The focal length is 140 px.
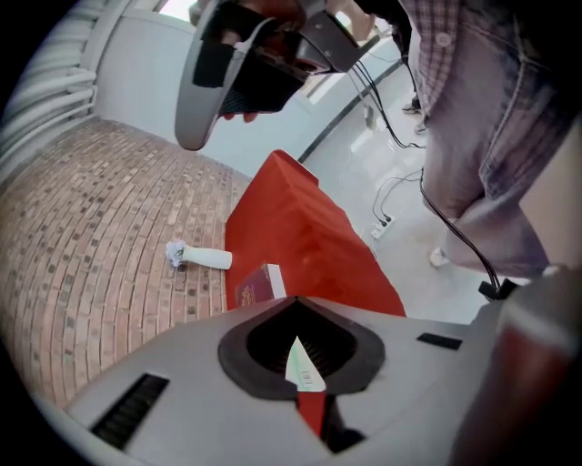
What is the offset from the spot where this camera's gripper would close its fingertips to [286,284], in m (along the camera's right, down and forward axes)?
(-0.024, 0.087, 0.232)

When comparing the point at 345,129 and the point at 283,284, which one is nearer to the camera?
the point at 283,284

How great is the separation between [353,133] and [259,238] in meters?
1.421

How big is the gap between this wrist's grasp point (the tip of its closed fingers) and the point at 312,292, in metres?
0.191

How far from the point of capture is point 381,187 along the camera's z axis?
33.70 inches

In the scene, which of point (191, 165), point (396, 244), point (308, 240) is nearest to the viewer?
point (308, 240)

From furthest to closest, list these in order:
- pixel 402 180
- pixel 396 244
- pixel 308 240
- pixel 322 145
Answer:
pixel 322 145
pixel 402 180
pixel 396 244
pixel 308 240

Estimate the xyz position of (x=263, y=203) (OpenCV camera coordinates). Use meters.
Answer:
(-0.124, -0.112, 0.553)

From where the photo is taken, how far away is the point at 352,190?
1034 mm

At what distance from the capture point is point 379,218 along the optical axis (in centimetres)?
81.3

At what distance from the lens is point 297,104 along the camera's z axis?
1.211 meters

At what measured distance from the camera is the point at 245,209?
0.693 m

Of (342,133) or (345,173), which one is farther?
(342,133)

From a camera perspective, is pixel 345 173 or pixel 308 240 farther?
pixel 345 173

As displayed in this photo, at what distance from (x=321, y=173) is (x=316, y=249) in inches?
48.89

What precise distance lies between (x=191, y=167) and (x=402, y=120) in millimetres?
1880

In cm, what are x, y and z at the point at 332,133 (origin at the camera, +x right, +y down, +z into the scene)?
(45.8, -114.0, 137.9)

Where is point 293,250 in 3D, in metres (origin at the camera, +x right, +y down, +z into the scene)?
(0.000, 0.053, 0.356)

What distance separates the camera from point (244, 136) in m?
1.309

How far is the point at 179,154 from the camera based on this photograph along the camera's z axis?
0.988 m

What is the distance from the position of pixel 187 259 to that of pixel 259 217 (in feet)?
1.307

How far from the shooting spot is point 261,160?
1.582m

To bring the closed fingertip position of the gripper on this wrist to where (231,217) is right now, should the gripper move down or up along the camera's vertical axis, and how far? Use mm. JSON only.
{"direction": "up", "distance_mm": 135}

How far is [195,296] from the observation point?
0.526 m

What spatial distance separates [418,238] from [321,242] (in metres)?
0.673

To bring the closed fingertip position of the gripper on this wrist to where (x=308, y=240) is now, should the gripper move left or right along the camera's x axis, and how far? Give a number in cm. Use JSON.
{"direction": "right", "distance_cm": 2.9}

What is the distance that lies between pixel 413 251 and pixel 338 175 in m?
0.885
